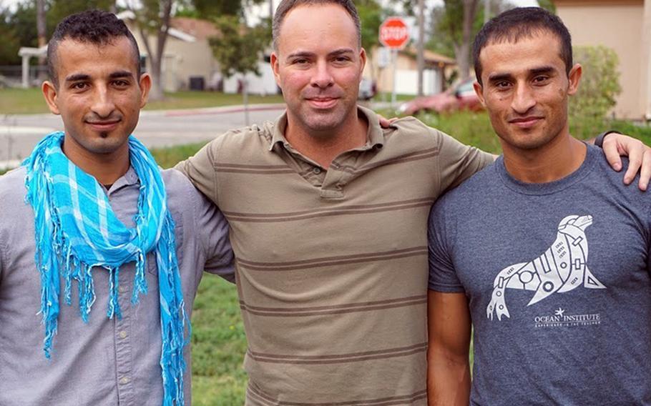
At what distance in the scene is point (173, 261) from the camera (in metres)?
3.02

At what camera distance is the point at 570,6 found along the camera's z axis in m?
18.2

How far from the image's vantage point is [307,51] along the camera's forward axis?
316 centimetres

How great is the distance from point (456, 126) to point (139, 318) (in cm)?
920

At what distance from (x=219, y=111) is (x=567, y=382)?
102 ft

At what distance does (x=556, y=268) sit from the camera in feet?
9.23

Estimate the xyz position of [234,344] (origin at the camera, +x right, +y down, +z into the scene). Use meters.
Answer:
(-0.68, 1.05, 6.34)

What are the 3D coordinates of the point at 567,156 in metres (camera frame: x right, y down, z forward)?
(0.83, -0.16, 2.95)

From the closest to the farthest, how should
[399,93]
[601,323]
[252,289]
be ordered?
[601,323]
[252,289]
[399,93]

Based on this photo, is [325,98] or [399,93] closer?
[325,98]

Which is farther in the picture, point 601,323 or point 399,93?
point 399,93

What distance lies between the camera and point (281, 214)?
319cm

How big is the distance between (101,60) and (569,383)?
6.23 feet

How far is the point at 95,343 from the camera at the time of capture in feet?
9.46

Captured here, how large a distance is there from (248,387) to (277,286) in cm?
45

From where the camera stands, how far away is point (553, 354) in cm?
281

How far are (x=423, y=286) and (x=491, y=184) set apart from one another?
47 cm

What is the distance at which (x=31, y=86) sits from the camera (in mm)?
48906

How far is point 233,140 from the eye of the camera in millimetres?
3426

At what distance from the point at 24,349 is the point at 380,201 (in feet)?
4.43

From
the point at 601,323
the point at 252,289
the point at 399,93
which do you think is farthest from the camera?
the point at 399,93

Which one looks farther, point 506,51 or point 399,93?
point 399,93

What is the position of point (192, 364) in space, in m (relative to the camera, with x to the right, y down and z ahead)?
(-0.92, 1.12, 5.93)
